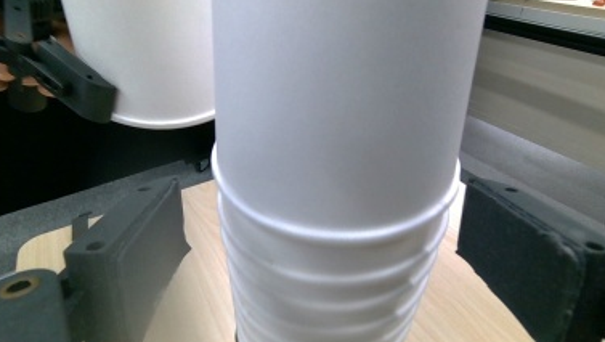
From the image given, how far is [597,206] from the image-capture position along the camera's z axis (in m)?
1.488

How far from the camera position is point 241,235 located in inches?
3.56

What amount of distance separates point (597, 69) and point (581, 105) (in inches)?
5.12

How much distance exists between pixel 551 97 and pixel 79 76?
1.647 meters

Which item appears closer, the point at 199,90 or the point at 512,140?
the point at 199,90

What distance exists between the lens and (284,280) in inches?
4.27

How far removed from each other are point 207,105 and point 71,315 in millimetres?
135

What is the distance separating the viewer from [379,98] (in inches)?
2.61

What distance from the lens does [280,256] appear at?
0.096 meters

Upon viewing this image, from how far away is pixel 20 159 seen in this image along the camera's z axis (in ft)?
4.217

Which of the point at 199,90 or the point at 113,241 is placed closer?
the point at 113,241

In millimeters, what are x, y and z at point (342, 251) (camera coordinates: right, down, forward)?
(11, 23, 100)

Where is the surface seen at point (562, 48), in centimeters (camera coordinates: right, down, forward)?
(94.6, -44.4, 129.9)

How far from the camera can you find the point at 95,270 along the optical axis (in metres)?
0.062

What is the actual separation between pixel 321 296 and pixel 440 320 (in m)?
0.306

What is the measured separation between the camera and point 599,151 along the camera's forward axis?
132.1 centimetres

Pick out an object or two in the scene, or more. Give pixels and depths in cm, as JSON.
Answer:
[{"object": "cup walls", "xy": [342, 140], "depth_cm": 7.0}]

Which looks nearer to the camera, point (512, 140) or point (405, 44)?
point (405, 44)
